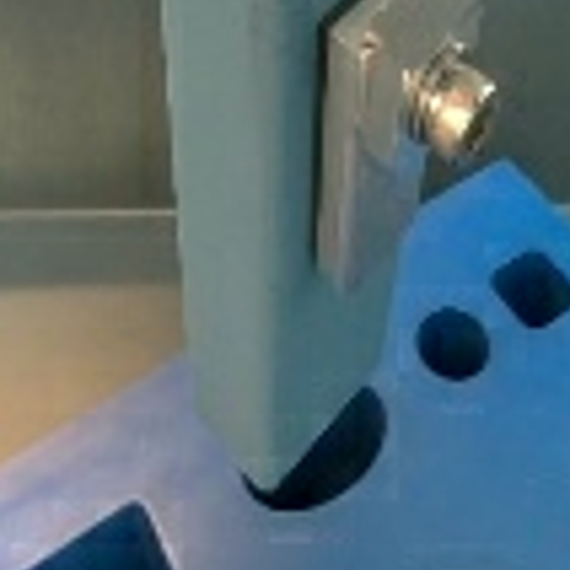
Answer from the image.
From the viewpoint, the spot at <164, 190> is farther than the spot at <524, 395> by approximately 12.1 centimetres.
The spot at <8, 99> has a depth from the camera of 35.8 centimetres.
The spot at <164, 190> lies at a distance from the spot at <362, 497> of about 17.5 centimetres.
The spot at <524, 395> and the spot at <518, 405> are 0.4 centimetres apart.
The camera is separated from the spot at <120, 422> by 24.9 centimetres.
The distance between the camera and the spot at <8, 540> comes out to 22.8 centimetres.
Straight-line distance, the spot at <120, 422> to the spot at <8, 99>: 15.7 centimetres.
